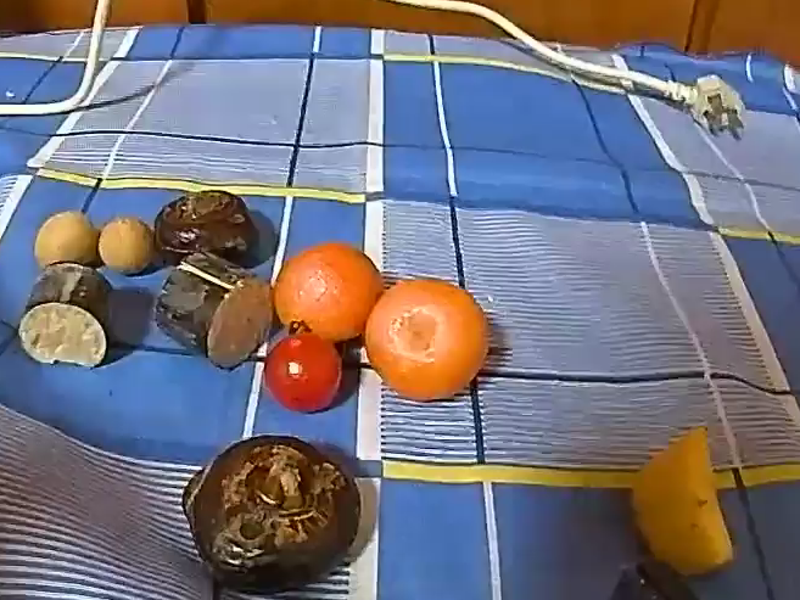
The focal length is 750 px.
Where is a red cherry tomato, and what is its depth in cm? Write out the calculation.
Pixel: (301, 366)
Endpoints: (292, 409), (313, 334)
Apparent size = sqrt((313 - 292)^2 + (409 - 334)^2) = 78 px
Physical size ≈ 2.6 cm
Distance from the camera = focal length * physical size / apparent size = 750 * 2.6 / 78 = 25.0 cm
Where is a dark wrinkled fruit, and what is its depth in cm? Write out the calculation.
Pixel: (273, 515)
Endpoints: (194, 539), (355, 485)
Apparent size = sqrt((355 - 194)^2 + (539 - 485)^2) = 170 px
Physical size ≈ 4.8 cm
Distance from the camera = focal length * physical size / apparent size = 750 * 4.8 / 170 = 21.2 cm
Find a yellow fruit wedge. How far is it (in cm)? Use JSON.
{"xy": [672, 493], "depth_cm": 20.4}
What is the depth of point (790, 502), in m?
0.22
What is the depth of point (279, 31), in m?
0.49
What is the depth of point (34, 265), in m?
0.31
